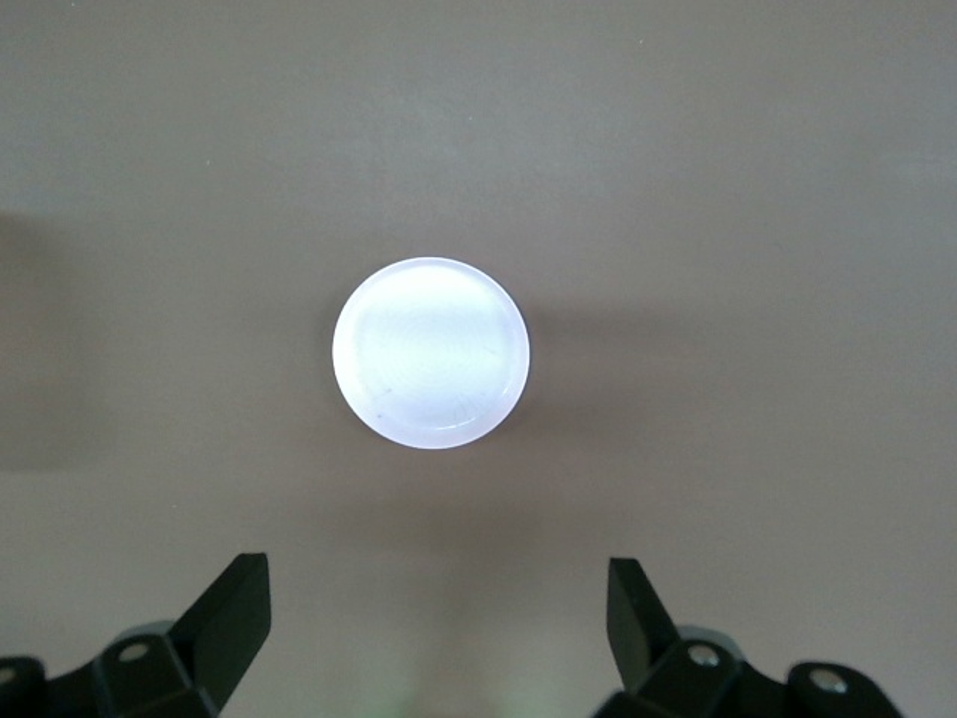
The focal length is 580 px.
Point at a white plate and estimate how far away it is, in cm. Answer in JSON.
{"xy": [429, 343], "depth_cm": 55.4}
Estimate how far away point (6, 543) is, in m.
0.61
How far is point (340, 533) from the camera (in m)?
0.61
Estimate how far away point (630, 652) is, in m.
0.13
